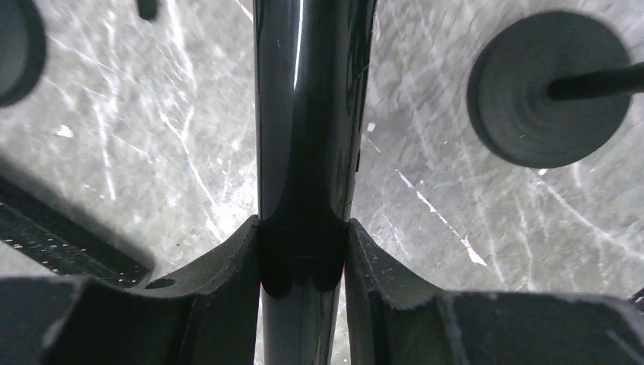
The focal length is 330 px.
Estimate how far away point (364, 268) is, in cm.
8.8
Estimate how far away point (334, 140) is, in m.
0.103
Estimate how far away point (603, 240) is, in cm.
26.7
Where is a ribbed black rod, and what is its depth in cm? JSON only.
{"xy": [618, 81], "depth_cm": 17.9}
